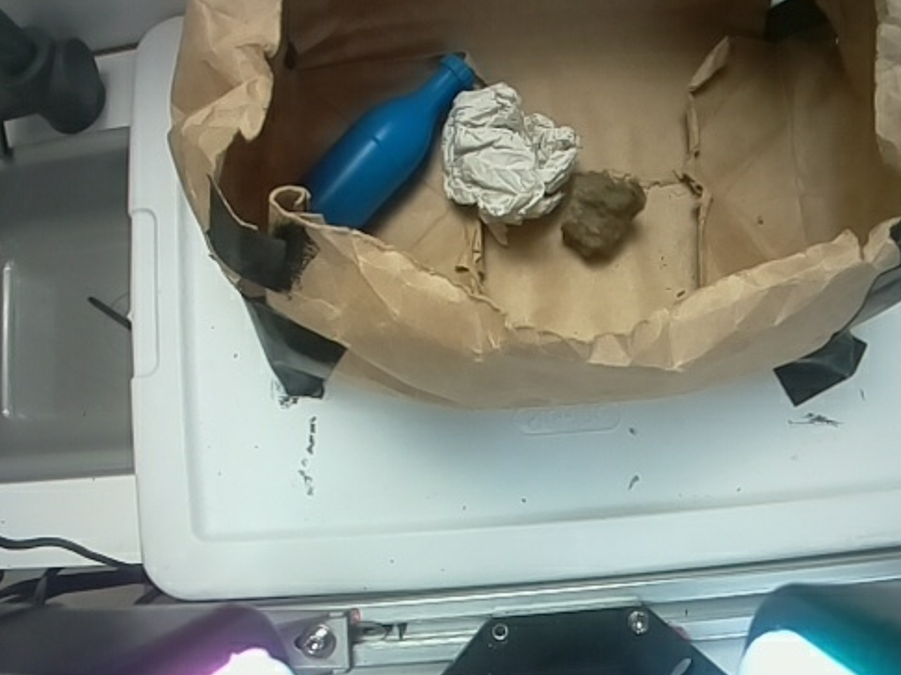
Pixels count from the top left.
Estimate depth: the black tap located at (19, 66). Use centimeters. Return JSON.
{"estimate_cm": 27.4}
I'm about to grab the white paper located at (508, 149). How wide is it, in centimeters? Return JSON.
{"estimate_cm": 6.0}
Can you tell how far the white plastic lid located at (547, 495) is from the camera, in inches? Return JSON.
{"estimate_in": 11.2}
